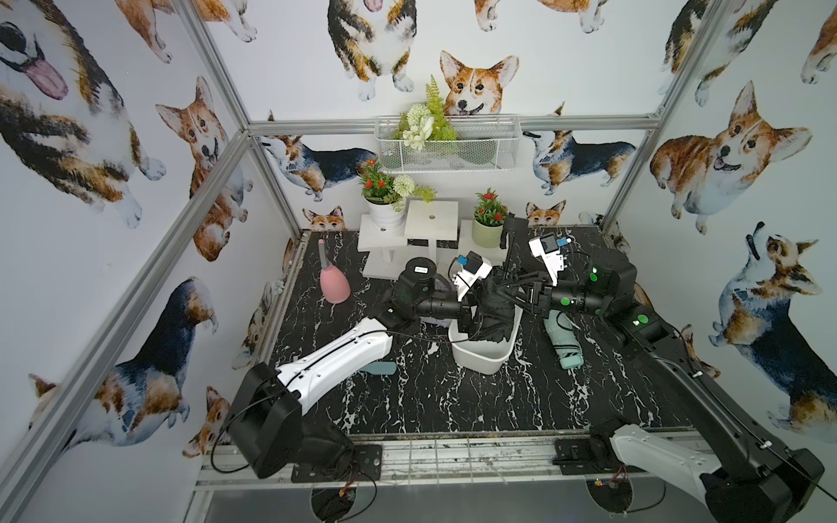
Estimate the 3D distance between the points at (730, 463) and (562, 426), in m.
0.428
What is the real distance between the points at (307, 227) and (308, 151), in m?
0.347
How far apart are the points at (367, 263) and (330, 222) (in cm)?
25.9
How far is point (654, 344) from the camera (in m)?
0.488
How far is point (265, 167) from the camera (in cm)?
102.2
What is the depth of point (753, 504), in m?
0.387
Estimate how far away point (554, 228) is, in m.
1.264
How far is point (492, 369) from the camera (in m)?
0.883
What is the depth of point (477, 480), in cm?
73.1
